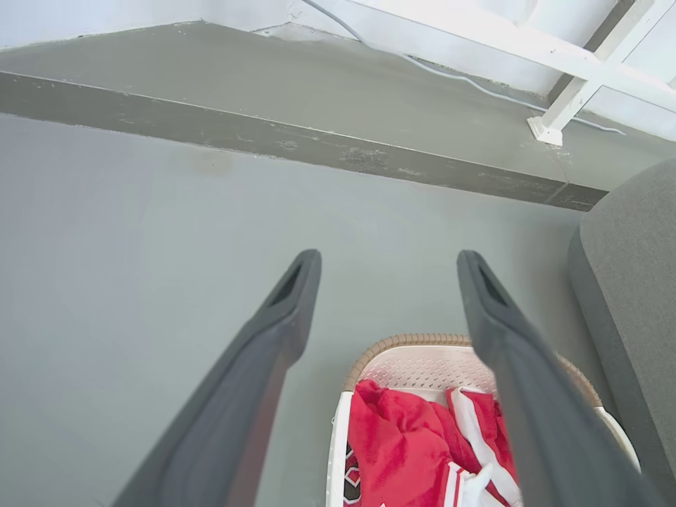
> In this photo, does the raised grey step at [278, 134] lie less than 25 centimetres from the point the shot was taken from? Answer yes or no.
no
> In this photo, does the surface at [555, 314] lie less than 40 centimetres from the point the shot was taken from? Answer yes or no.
no
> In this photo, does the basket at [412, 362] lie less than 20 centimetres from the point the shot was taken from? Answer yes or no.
no
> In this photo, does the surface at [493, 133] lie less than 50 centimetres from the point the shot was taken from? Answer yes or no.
no
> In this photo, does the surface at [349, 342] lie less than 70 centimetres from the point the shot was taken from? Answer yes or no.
yes
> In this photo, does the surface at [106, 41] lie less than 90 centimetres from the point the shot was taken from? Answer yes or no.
yes
